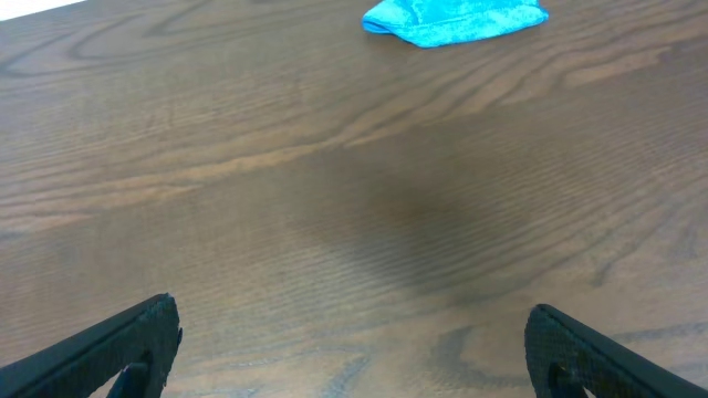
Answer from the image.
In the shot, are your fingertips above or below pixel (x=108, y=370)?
above

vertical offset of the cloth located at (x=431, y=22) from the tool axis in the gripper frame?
0.083m up

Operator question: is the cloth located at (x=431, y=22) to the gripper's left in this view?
no

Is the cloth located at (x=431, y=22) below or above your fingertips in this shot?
above

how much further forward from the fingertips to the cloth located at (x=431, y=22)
approximately 0.356m

